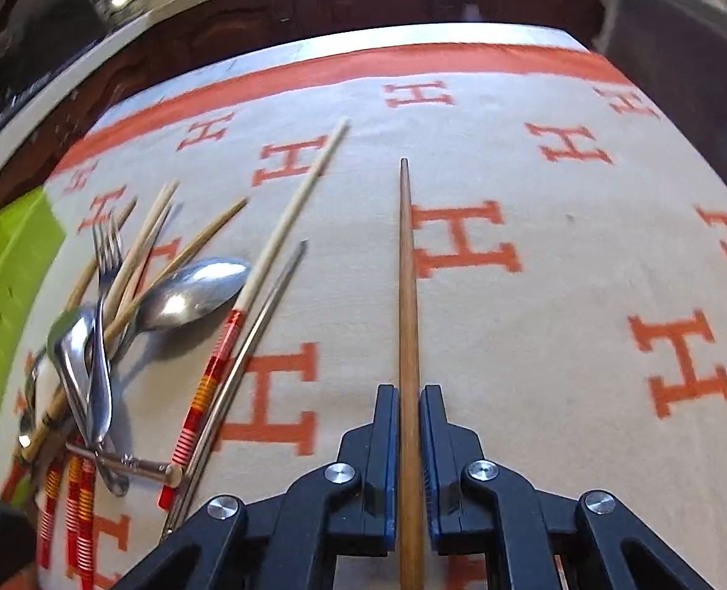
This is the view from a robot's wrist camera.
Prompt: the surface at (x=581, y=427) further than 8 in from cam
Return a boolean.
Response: false

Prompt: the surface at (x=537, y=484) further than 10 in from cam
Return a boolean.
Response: false

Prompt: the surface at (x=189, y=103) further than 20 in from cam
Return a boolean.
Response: false

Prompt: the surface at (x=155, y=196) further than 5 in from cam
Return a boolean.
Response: true

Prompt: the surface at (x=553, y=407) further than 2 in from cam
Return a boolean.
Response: true

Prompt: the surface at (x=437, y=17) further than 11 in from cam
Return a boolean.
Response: true

